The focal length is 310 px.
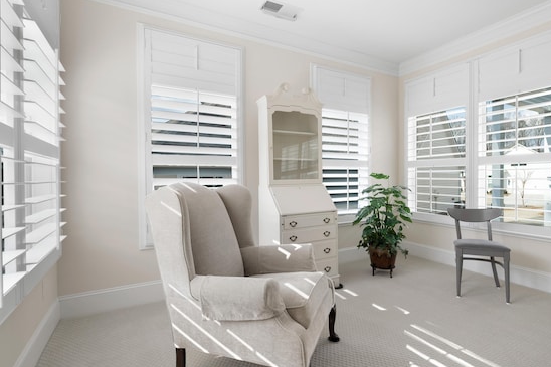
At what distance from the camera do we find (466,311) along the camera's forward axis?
8.31ft

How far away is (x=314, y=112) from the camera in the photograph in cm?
336

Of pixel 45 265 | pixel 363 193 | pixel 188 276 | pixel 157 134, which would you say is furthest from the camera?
pixel 363 193

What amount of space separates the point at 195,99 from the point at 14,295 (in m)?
2.10

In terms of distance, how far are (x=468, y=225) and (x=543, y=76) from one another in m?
1.70

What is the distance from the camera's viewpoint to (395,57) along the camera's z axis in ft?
13.7

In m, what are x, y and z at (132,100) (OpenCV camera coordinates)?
(-1.26, -0.74, 2.82)

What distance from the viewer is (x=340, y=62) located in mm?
3934

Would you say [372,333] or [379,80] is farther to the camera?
[379,80]

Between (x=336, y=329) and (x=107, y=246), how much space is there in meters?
2.01

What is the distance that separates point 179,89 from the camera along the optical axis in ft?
9.81

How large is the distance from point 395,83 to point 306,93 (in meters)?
1.88

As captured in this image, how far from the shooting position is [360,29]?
11.2 feet

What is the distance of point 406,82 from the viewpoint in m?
4.32

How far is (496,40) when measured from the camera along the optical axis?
3.29 meters

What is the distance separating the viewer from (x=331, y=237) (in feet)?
10.4

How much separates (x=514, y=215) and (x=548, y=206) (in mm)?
306

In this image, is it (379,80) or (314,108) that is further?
(379,80)

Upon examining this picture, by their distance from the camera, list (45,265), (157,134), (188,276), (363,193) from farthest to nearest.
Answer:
(363,193), (157,134), (45,265), (188,276)

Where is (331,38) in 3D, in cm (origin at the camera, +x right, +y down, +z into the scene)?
(66, -170, 362)

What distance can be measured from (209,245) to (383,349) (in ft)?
4.28

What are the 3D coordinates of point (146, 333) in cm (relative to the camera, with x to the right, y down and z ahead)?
(-93, 109, 232)

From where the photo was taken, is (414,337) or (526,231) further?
(526,231)
